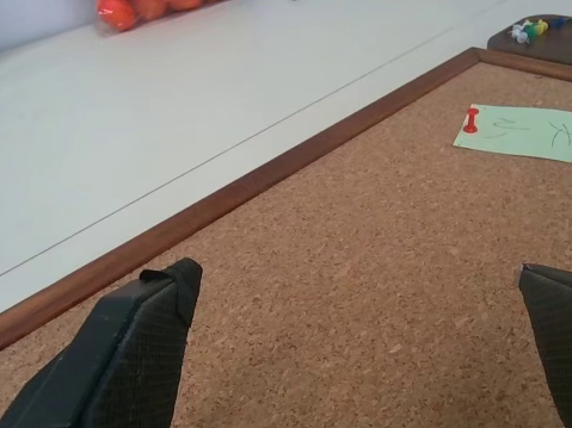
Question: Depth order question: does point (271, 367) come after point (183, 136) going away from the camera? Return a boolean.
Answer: False

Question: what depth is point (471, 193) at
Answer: 211 mm

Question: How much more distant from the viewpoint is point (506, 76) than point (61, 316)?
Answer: 112 mm

